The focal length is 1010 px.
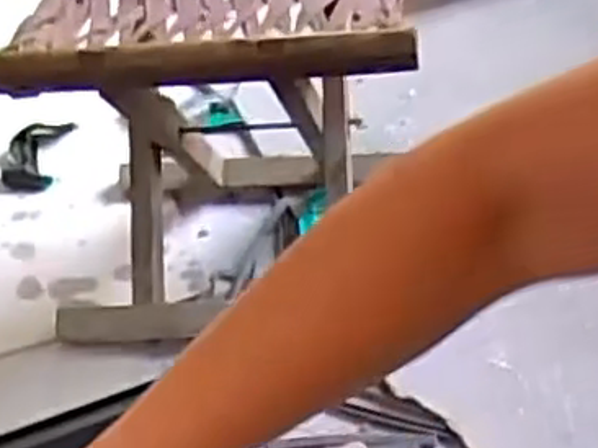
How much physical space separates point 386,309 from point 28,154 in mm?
822

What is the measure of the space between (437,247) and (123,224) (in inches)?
26.99

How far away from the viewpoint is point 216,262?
3.135 feet

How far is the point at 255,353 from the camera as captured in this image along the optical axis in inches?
15.85

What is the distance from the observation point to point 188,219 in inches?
39.91

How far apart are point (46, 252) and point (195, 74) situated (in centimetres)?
36.7

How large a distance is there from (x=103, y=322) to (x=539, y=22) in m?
0.736

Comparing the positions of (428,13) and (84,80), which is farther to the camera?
(428,13)

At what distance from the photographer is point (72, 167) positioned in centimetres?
110.4

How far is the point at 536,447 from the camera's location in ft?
2.484

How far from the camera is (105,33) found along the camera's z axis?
766mm

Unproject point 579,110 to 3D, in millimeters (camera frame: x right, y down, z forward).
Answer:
(102, -41, 359)

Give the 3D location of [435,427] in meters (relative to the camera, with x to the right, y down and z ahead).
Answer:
(0.102, 0.152, 0.752)

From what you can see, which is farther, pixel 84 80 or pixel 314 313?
pixel 84 80

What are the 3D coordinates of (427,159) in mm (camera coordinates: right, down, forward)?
(50, -25, 390)

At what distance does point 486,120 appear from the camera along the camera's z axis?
15.13 inches

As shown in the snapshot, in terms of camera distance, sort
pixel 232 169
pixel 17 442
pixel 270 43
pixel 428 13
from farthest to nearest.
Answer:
pixel 428 13 → pixel 232 169 → pixel 17 442 → pixel 270 43

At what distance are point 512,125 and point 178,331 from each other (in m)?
0.543

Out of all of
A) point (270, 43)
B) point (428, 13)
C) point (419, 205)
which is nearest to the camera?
point (419, 205)

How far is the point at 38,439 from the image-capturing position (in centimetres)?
76.6

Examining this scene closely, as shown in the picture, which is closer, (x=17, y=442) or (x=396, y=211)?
(x=396, y=211)

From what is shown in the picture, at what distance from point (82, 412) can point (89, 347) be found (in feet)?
0.333

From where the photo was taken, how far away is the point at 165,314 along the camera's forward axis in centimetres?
87.1
